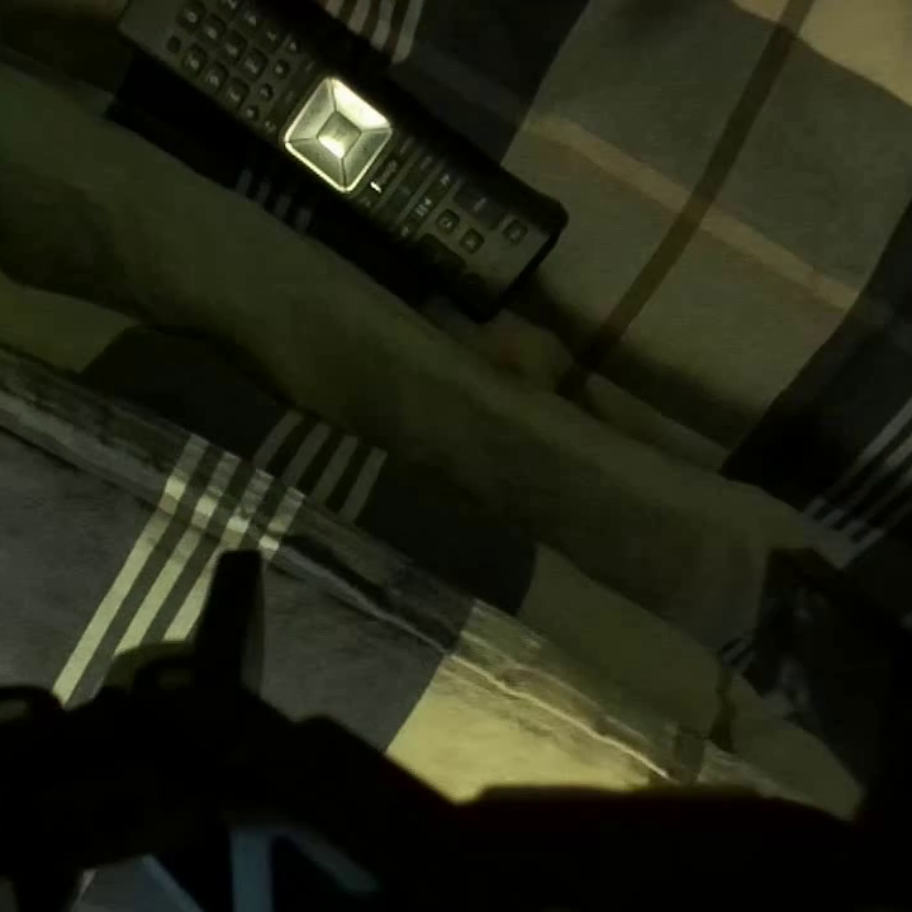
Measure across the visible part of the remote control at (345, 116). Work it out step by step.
True size ≈ 4.8 cm
Edges: (304, 168), (380, 74)
Size in pixels = √((380 - 304)² + (168 - 74)²) = 121 px
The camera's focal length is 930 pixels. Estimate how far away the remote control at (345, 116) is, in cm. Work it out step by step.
Distance from the camera = focal length × true size / size in pixels = 930 × 4.8 / 121 = 36.9 cm
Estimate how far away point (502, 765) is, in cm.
28.9
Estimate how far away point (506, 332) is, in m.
0.410
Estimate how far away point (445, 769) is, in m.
0.290
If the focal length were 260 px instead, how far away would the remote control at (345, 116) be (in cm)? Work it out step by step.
Distance from the camera = focal length × true size / size in pixels = 260 × 4.8 / 121 = 10.3 cm
